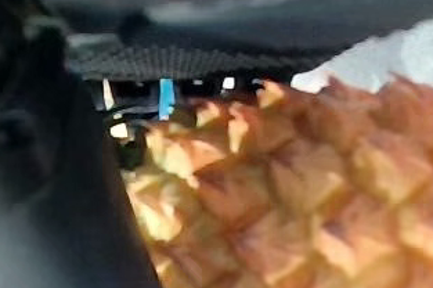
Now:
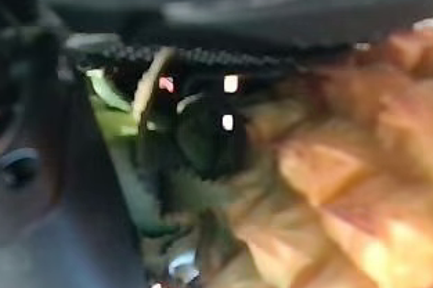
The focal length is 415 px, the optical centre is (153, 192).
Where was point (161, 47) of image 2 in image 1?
on the gripper
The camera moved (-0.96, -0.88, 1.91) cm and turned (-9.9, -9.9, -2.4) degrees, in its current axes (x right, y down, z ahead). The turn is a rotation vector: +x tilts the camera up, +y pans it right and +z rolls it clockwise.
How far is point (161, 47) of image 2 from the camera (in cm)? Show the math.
Match in image 1: it moves with the camera, so can't triangulate
Depth ≈ 6.2 cm
